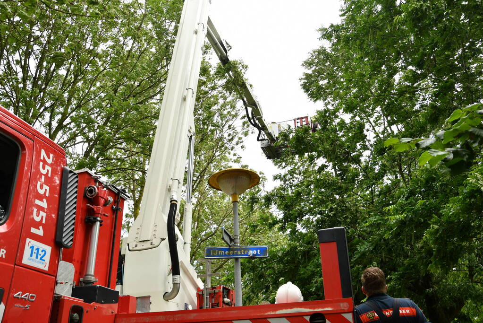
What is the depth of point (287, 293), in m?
3.928
